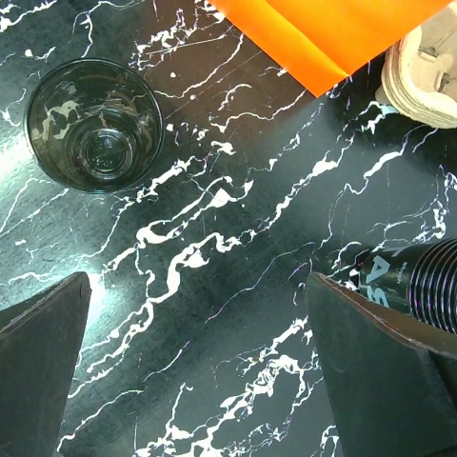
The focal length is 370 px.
Input: Camera view: the orange paper bag at (321, 40) left or right of the gripper?
Output: right
Input: find the forward offset of the orange paper bag at (321, 40) from the fingertips along the tool axis
Output: approx. 229 mm
